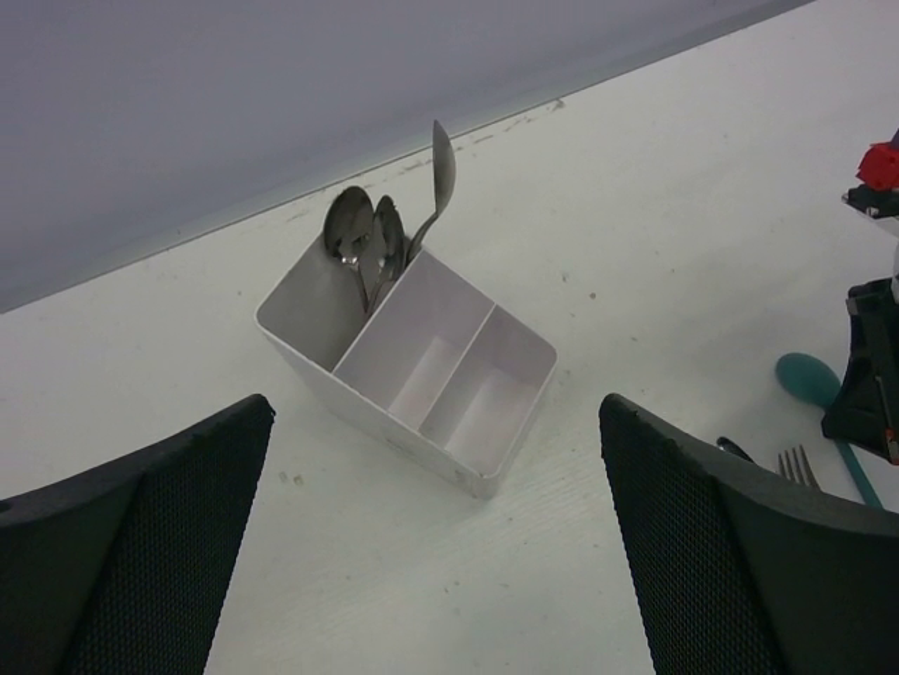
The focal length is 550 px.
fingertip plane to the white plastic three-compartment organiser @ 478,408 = 14.6 cm.
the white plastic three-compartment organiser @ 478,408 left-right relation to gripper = Right.
